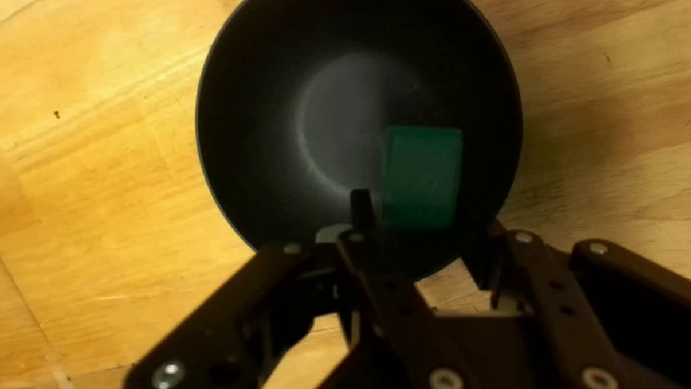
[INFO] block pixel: 422,179
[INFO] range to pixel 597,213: 0.259 metres
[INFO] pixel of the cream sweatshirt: Not in view
